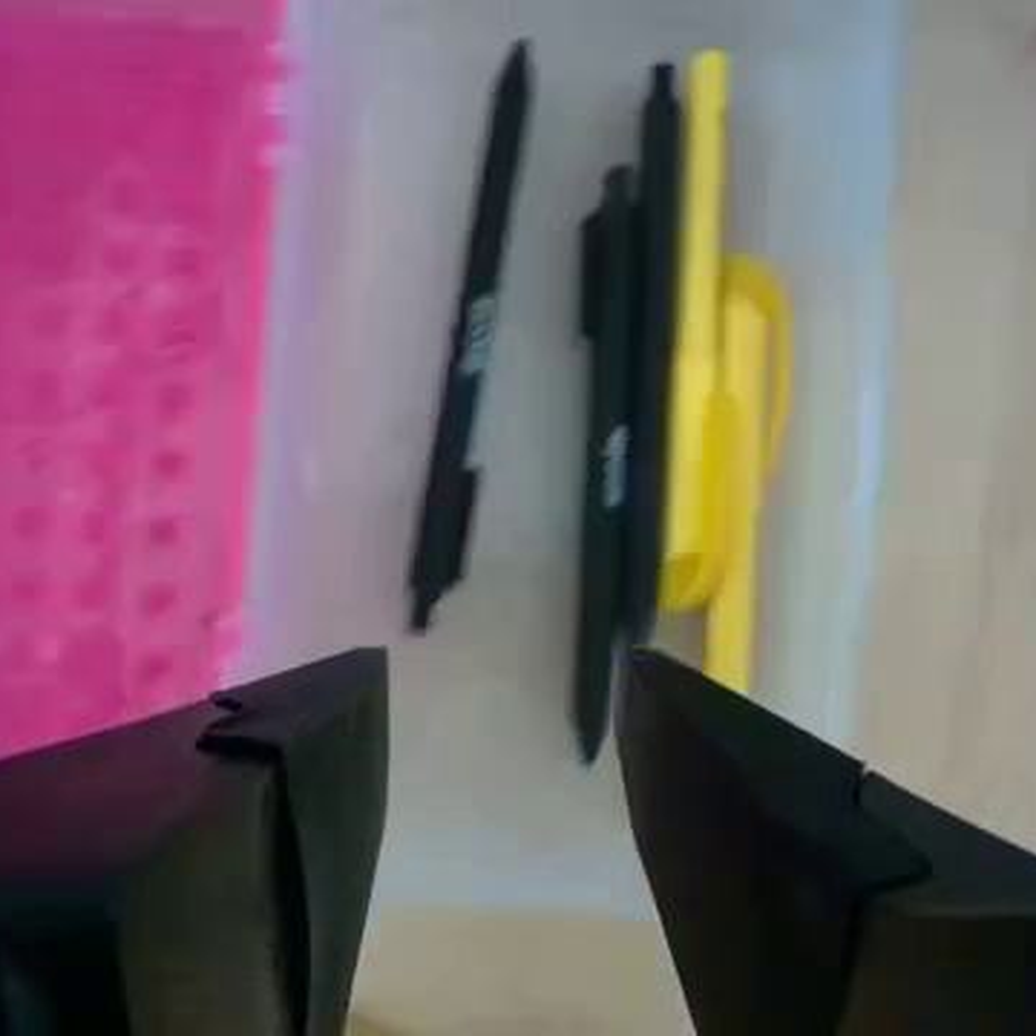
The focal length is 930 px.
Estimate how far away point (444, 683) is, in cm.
23.6
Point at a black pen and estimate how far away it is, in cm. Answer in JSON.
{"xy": [447, 513], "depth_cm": 23.6}
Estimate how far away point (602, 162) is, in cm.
23.9
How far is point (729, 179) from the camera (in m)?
0.238
